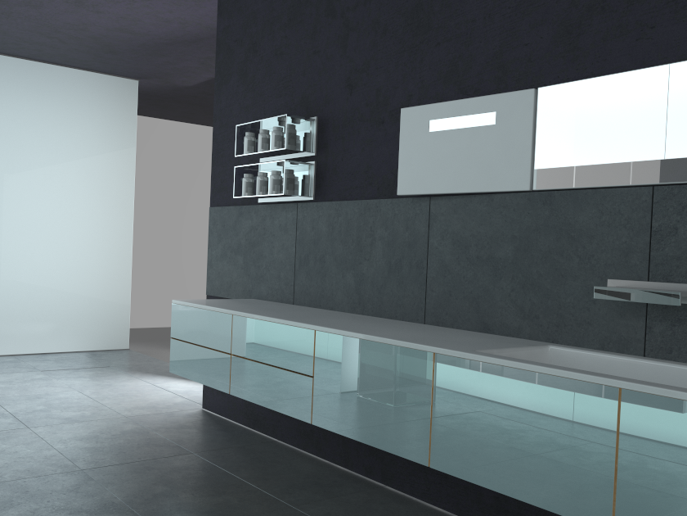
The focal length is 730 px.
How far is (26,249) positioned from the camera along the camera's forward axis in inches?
366

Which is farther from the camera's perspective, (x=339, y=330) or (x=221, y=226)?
(x=221, y=226)

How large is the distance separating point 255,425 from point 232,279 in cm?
125

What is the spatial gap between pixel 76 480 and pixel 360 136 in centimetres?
289

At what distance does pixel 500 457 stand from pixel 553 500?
0.29m

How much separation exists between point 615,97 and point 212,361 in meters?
3.06

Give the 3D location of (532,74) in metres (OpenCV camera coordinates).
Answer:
(1.00, -0.97, 3.86)

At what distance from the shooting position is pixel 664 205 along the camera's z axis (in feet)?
10.7

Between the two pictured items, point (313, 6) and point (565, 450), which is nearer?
point (565, 450)

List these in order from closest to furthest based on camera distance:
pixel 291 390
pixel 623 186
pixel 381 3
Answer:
pixel 623 186 → pixel 291 390 → pixel 381 3

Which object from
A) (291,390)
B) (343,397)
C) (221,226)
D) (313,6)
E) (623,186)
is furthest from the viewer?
(221,226)

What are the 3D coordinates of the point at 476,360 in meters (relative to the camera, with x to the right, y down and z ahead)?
(0.58, 0.44, 3.14)

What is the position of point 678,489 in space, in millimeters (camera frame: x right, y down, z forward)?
(1122, 774, 2424)

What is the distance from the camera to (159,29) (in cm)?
775

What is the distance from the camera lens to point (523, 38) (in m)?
3.91

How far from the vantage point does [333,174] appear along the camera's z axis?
5.20 metres

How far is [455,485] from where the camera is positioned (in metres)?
4.20

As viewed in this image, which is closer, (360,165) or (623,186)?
(623,186)

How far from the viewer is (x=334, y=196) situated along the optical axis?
17.0ft

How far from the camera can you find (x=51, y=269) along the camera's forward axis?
9.50 meters

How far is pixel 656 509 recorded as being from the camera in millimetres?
2481

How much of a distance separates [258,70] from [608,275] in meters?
3.65

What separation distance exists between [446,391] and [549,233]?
104 centimetres
